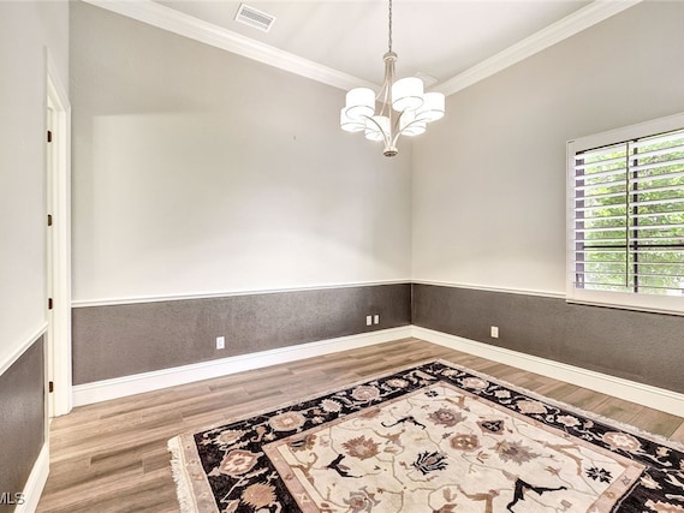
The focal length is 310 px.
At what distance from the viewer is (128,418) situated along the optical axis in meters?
2.35

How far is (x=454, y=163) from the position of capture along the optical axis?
14.1ft

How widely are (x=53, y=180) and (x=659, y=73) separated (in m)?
5.00

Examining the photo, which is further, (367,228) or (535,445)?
(367,228)

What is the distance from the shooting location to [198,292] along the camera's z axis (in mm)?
3077

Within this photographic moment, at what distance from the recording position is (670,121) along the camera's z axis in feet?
8.64

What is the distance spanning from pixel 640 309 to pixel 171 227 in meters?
4.29

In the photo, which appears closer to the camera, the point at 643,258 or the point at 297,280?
the point at 643,258

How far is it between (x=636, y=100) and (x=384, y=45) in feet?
7.86

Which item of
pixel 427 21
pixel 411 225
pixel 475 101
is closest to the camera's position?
pixel 427 21

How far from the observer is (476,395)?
9.40 ft

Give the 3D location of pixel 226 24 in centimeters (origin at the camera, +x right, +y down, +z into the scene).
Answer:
(-117, -232, 304)

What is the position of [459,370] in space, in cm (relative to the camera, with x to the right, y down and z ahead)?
(127, 125, 346)

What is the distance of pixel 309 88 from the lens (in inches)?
151

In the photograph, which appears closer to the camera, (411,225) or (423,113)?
(423,113)

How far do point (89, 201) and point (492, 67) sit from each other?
454 cm

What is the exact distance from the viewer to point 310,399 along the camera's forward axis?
8.90 ft

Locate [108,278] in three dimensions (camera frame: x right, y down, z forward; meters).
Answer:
(-2.08, 0.19, 2.64)

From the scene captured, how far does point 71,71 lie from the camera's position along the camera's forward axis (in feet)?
8.09

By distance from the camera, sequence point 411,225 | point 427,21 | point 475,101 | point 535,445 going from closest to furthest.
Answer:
point 535,445 → point 427,21 → point 475,101 → point 411,225

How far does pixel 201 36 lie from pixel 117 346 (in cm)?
312

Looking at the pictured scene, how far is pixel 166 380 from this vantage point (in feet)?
9.49

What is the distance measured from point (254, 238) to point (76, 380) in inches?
78.8
